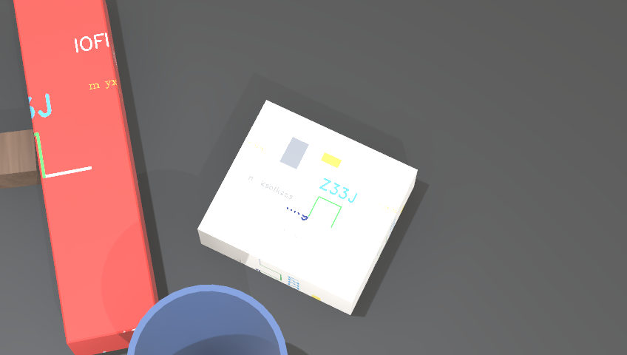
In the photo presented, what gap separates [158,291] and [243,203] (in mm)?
65

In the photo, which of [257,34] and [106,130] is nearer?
[106,130]

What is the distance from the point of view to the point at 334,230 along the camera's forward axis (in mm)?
745

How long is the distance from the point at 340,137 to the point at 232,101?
70 millimetres

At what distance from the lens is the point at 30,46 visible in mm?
766

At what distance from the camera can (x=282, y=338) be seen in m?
0.659

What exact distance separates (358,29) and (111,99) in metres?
0.142

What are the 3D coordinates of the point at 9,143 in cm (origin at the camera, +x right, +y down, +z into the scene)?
(-15.4, -1.7, 76.5)

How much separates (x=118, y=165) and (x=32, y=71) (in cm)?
6.8

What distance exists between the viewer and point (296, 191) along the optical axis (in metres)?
0.751

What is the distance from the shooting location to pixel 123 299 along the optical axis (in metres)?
0.726

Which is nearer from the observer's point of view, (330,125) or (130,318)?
(130,318)

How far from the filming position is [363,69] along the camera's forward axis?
80.2 cm

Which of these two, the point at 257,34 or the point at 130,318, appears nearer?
the point at 130,318

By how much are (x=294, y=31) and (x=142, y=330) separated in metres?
0.218

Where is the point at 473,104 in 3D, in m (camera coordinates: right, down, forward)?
(0.085, -0.038, 0.796)

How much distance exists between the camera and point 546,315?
2.499 ft

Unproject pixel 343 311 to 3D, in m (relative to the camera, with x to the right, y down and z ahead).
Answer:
(0.015, 0.068, 0.761)

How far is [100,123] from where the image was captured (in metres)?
0.753

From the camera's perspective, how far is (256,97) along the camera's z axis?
0.797 metres

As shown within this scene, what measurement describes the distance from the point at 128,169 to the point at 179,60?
84mm
